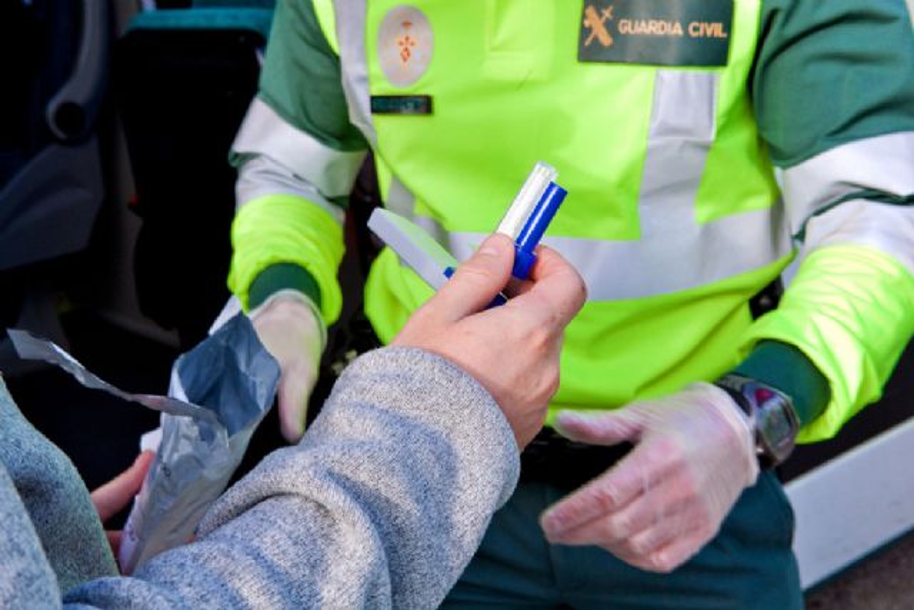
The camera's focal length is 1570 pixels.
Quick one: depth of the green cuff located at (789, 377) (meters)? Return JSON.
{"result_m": 1.20}
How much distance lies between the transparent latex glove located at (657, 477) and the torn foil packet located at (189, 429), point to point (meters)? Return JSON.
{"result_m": 0.34}
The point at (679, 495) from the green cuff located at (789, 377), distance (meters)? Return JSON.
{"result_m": 0.14}
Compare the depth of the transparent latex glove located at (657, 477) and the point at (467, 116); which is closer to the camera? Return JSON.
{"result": "transparent latex glove located at (657, 477)"}
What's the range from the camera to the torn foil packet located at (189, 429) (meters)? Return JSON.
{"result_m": 1.12}
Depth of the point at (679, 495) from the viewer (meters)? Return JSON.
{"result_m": 1.14}
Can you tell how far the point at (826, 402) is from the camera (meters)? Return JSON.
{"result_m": 1.22}
